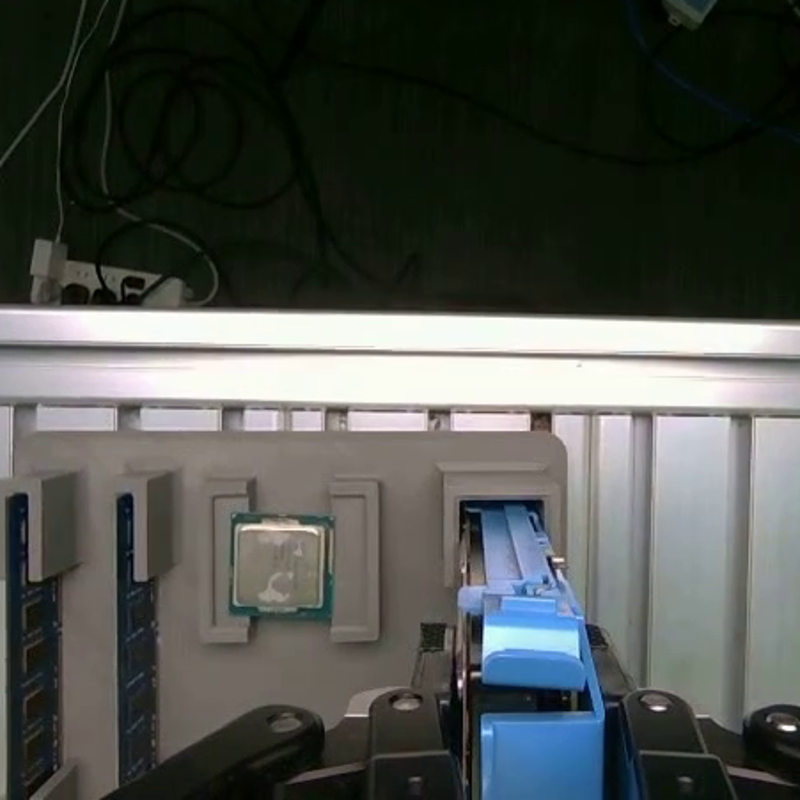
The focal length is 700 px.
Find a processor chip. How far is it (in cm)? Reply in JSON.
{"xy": [282, 552], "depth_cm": 25.2}
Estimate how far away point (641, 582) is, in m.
0.28
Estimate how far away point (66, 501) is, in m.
0.25
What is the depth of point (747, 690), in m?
0.28
